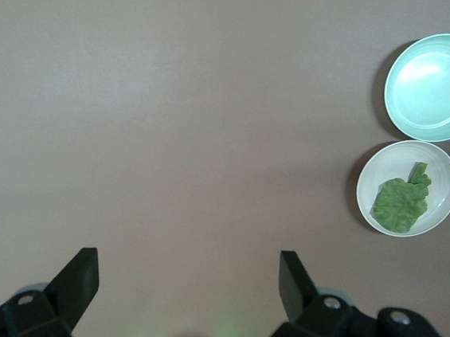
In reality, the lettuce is 5.2 inches wide.
